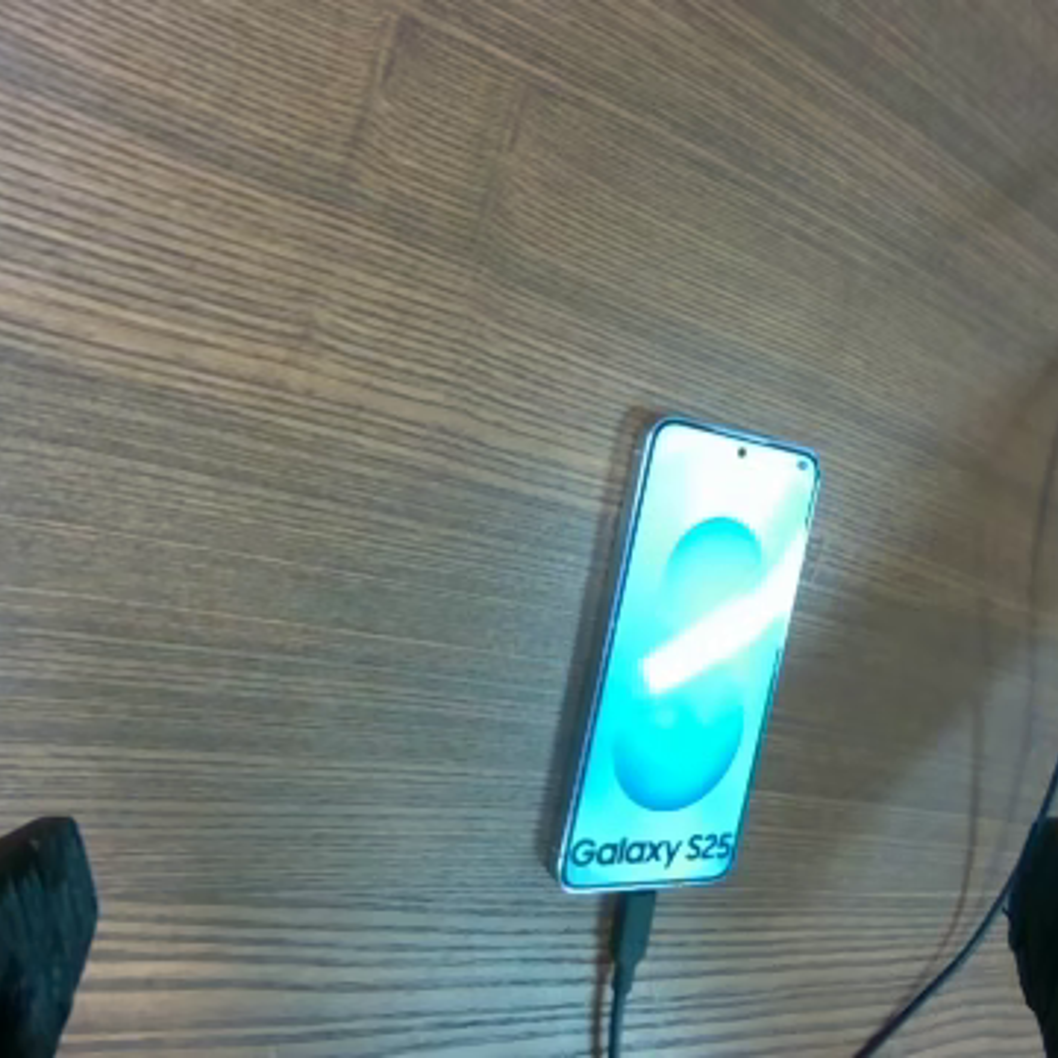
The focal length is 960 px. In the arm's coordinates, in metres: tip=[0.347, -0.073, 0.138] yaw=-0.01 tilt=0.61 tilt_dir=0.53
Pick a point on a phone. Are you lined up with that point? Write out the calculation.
Phone: pixel (721, 509)
Where the gripper would land, going straight down: (224, 581)
Offset right in the image: about 0.145 m
Offset up in the image: about 0.010 m
Image right, in the arm's axes = (cos(yaw), sin(yaw)) = (cos(-0.01), sin(-0.01)) = (1.000, -0.010)
Image up, in the arm's axes = (-sin(yaw), cos(yaw)) = (0.010, 1.000)
Move = offset right * image right + offset up * image up = 0.145 * (1.000, -0.010) + 0.010 * (0.010, 1.000) = (0.145, 0.009) m
Goal = tip + move = (0.347, -0.073) + (0.145, 0.009) = (0.492, -0.064) m
Distance to move = sqrt(0.145^2 + 0.009^2) = 0.145 m
Lined up (within 0.02 m)? 0.145 >= 0.02, so no
